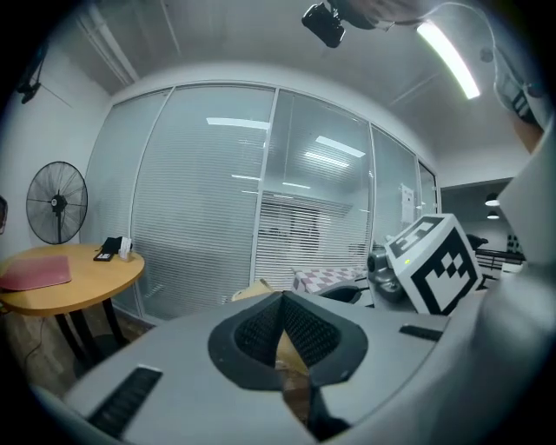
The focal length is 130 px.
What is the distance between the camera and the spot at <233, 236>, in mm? 892 millimeters
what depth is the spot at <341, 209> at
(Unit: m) 1.039 meters
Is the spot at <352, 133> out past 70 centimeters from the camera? yes
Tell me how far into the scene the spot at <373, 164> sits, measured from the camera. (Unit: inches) 43.0 inches
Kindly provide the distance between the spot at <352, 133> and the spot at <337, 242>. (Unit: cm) 109.7 centimeters
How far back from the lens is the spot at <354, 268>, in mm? 969 millimeters
